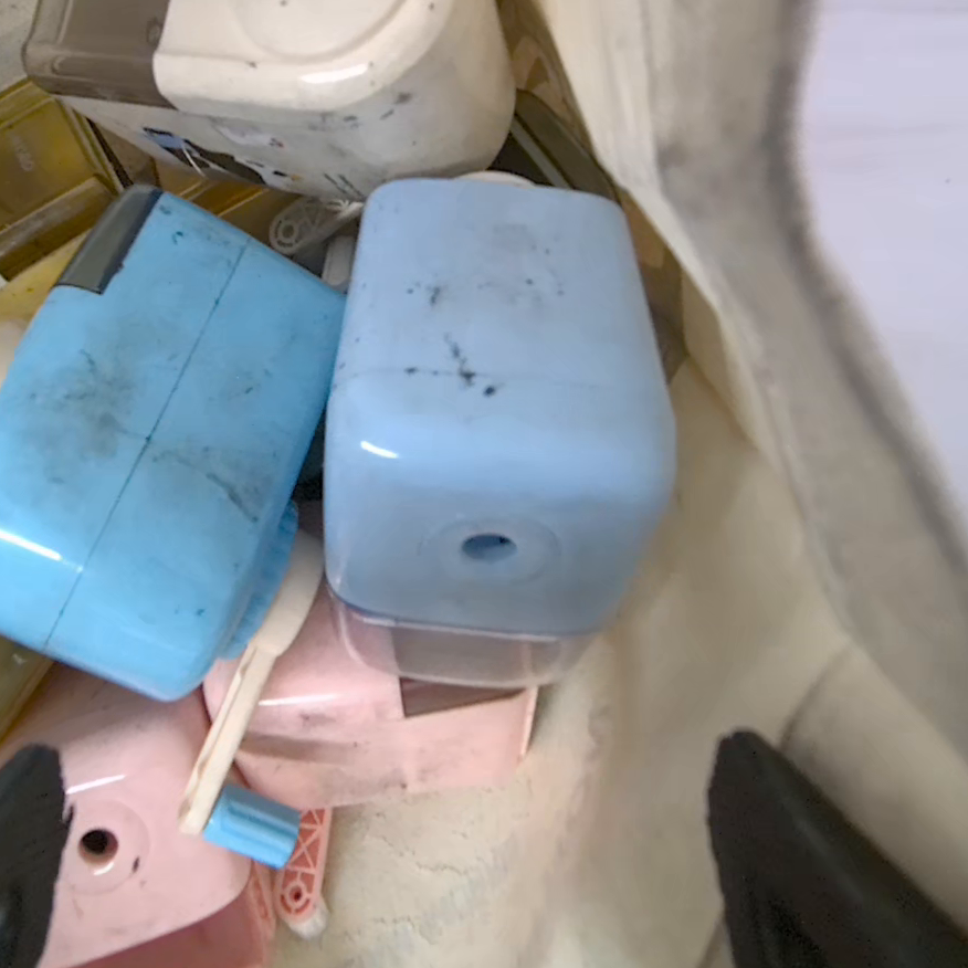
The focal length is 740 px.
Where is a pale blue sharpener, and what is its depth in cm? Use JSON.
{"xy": [503, 425], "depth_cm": 10.1}
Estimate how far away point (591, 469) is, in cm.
10.0
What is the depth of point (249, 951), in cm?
18.2
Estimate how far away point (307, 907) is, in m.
0.193
